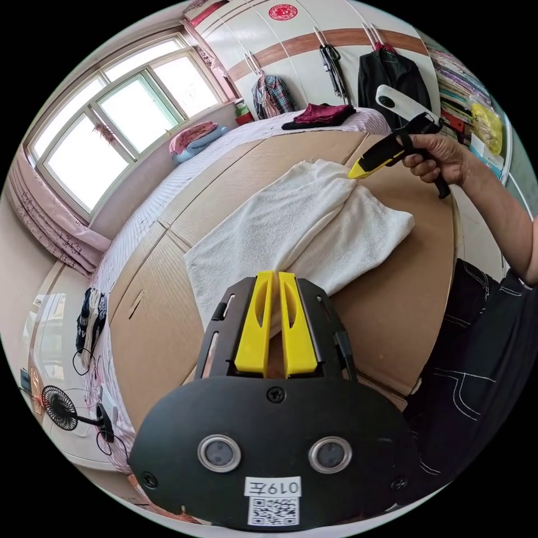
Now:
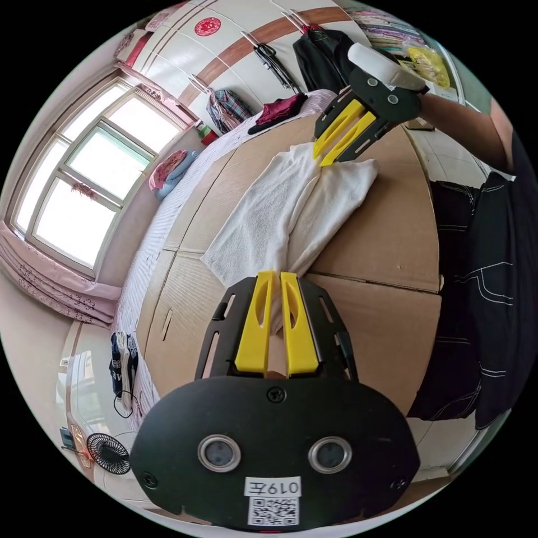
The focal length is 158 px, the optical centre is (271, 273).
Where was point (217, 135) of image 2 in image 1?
[252, 119]
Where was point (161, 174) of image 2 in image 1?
[184, 139]
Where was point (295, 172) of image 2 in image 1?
[313, 193]
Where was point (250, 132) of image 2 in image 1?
[284, 127]
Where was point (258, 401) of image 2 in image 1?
on the gripper
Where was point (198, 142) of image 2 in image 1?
[232, 119]
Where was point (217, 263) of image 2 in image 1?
[197, 270]
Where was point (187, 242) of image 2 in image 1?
[179, 224]
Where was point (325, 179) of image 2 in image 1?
[347, 216]
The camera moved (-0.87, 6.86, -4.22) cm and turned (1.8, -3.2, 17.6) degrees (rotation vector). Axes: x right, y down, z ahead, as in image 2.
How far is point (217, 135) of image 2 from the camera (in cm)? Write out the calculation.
Match in image 1: (252, 119)
Lens distortion: too large to triangulate
Depth by eye ≈ 209.8 cm
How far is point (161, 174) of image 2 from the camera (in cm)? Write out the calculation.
Match in image 1: (184, 139)
Lens distortion: too large to triangulate
Depth by eye ≈ 151.2 cm
